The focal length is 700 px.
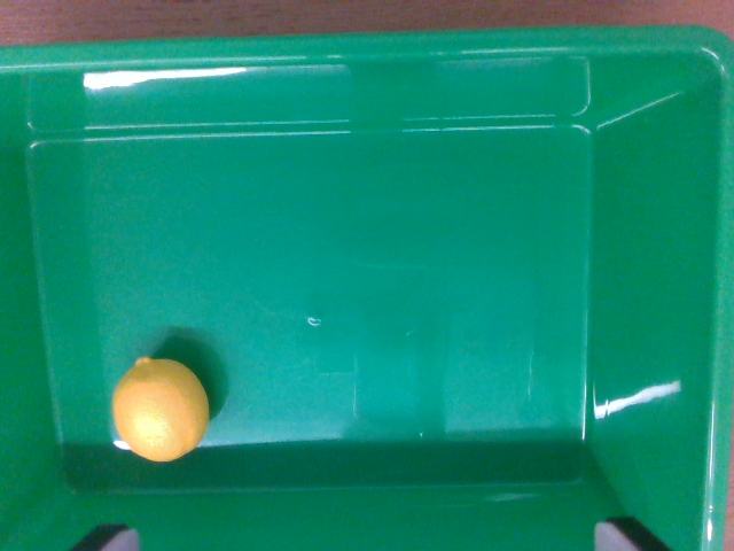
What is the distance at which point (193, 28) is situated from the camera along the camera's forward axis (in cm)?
42.1

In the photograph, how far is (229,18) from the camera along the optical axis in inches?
16.49

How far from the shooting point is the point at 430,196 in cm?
43.3

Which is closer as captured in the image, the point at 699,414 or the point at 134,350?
the point at 699,414

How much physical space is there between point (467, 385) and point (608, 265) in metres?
0.115

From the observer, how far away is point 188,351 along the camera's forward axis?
1.487ft

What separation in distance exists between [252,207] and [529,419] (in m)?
0.223

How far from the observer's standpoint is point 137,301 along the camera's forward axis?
1.473 ft

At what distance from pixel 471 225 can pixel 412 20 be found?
0.127 m

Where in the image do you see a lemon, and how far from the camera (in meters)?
(159, 411), 0.403 meters

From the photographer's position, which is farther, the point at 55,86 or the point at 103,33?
the point at 103,33

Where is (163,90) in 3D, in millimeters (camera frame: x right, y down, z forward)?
(-104, -97, 354)

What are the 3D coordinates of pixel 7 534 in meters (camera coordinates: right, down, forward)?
(-0.217, 0.149, 0.420)

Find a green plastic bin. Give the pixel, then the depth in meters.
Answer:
(642, 231), 0.369 meters

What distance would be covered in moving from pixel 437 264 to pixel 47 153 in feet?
0.822

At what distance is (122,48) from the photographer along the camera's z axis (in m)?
0.297

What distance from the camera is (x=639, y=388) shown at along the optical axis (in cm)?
38.4

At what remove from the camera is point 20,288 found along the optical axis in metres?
0.431
